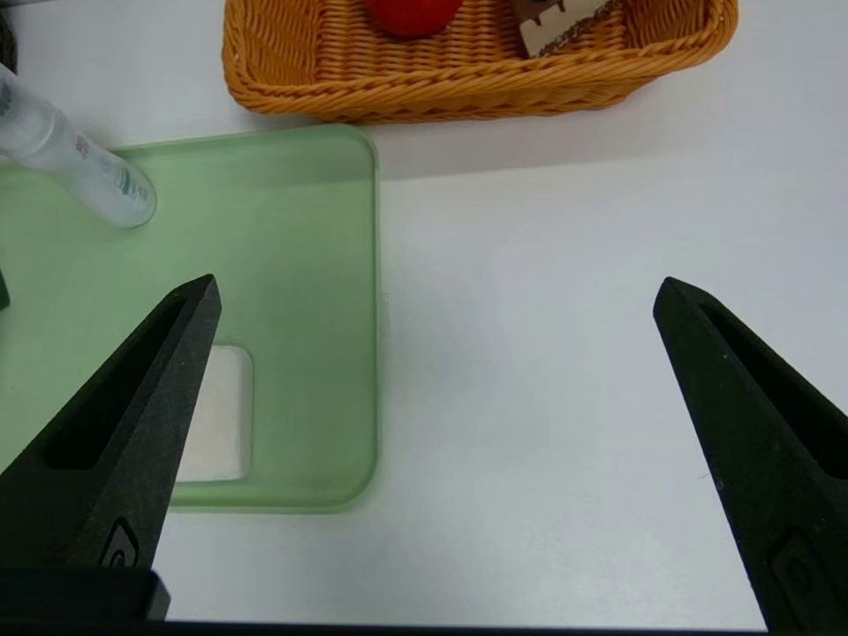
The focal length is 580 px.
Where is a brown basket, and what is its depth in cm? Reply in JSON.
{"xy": [312, 63], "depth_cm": 43.3}
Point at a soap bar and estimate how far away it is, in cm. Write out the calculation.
Position in the image: (217, 444)
Edges: (210, 481), (245, 349)
Size in the image = sqrt((245 - 210)^2 + (481 - 349)^2) = 137 px
True size: about 8.5 cm
Depth = focal length * true size / size in the image = 580 * 8.5 / 137 = 36.0 cm
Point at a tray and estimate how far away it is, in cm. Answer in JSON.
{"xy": [264, 222], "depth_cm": 41.9}
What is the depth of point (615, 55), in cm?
31.4
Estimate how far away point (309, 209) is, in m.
0.416
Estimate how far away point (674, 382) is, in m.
0.348
